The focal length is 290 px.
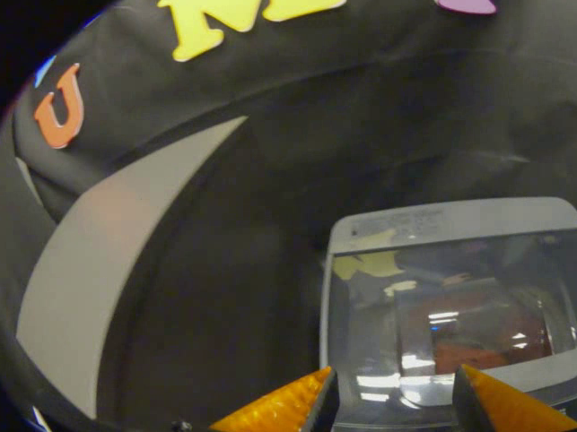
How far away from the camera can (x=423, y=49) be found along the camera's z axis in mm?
493

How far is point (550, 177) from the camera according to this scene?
1.743 feet

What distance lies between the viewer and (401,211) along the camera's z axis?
0.392 meters

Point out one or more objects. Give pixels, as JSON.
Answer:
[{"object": "washing machine", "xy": [478, 328]}]

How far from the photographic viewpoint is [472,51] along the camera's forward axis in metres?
0.466

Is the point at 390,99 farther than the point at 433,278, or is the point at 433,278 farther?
the point at 390,99

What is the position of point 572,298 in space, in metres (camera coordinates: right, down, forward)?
(0.312, 0.097, 0.202)

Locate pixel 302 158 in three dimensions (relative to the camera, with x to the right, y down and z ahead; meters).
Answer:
(0.028, -0.165, 0.732)

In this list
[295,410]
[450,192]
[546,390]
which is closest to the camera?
[295,410]

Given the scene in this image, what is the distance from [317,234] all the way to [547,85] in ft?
2.723

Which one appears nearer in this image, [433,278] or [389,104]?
[433,278]

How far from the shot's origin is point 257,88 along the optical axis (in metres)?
0.586

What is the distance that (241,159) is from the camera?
303 mm

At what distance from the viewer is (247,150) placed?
313 millimetres

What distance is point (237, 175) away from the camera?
0.294 metres

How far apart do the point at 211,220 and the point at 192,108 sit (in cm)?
50.6

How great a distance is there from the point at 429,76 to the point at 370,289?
1.779 ft

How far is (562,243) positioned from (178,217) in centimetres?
41.9
